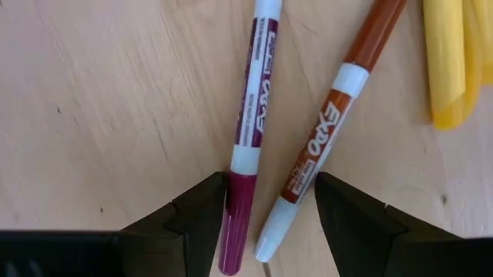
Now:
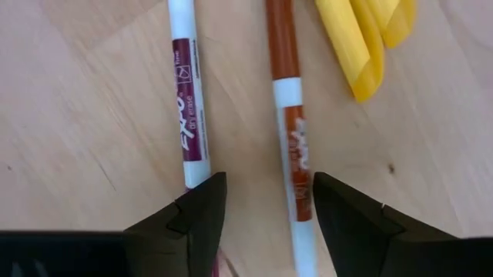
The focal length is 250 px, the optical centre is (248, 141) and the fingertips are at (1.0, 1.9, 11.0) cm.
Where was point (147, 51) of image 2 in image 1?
[239, 23]
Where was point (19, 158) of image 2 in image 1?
[73, 103]
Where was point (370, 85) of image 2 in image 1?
[456, 118]
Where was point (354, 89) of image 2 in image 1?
[436, 117]
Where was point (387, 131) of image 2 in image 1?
[451, 163]
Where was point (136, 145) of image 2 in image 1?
[202, 118]
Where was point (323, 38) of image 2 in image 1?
[416, 46]
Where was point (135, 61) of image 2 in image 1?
[225, 29]
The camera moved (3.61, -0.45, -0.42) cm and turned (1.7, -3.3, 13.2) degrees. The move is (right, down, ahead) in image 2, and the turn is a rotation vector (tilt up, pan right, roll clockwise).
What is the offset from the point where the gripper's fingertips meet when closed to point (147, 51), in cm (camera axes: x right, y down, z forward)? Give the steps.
Match in image 1: (239, 23)
Lens distortion: small
Corrected for the turn = (239, 23) rotated by (-1.7, 3.3, -13.2) degrees = (228, 36)
Parallax in x = 228 - 147 = 81 px
Pixels from centre = 228 - 248 = -20 px
Depth = (focal length * move right - pixels from centre * move ahead) / parallax = (250 * 3.61 - (-20) * (-0.42)) / 81 = (902.5 - 8.4) / 81 = 894.1 / 81 = 11.0 cm
Right of the camera = (x - centre x) * depth / focal length = (147 - 248) * 11.0 / 250 = -4.4 cm
Down from the camera = (y - centre y) * depth / focal length = (51 - 141) * 11.0 / 250 = -4.0 cm
From the fingertips = (right, down, depth) - fingertips = (-4.4, -4.0, 11.0) - (1.0, 1.9, 11.0) = (-5.4, -5.9, 0.0) cm
Would closing now pinch that exact spot? no
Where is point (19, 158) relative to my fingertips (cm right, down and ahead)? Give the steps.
Match in image 1: (73, 103)
Lens distortion: small
Corrected for the turn = (73, 103) rotated by (-1.7, 3.3, -13.2) degrees = (91, 149)
Parallax in x = 91 - 19 = 72 px
Pixels from centre = 91 - 248 = -157 px
Depth = (focal length * move right - pixels from centre * move ahead) / parallax = (250 * 3.61 - (-157) * (-0.42)) / 72 = (902.5 - 65.94) / 72 = 836.56 / 72 = 11.6 cm
Right of the camera ~ -10.8 cm
Down from the camera ~ 0.8 cm
From the fingertips = (right, down, depth) - fingertips = (-10.8, 0.8, 11.6) - (1.0, 1.9, 11.0) = (-11.8, -1.1, 0.6) cm
Would closing now pinch that exact spot? no
